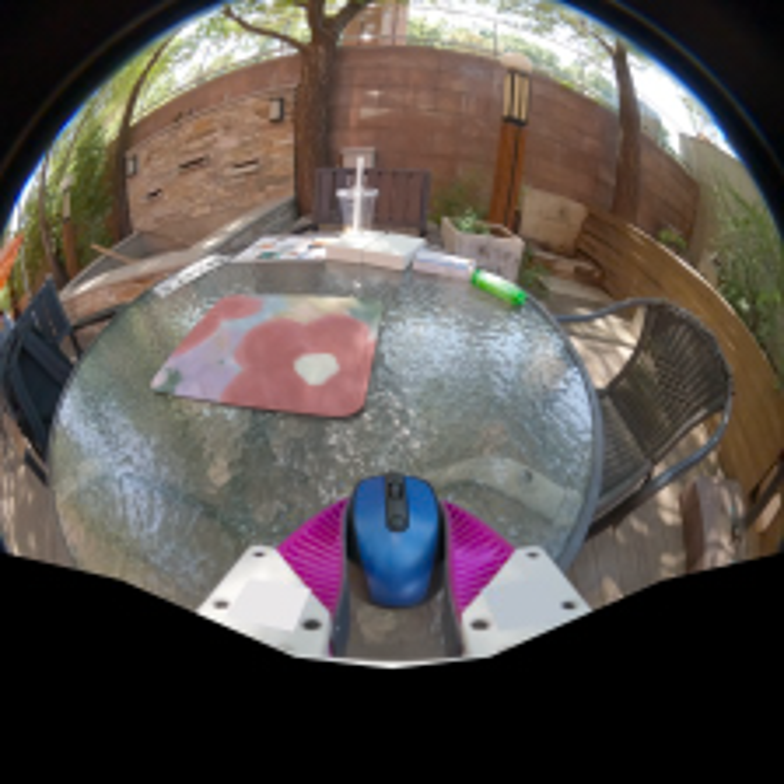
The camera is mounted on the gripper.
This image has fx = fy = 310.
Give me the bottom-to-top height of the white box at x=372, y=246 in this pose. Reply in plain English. Its top is 30 mm up.
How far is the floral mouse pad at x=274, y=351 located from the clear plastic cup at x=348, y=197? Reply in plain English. approx 413 mm
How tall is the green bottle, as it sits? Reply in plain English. It's 21 mm tall.
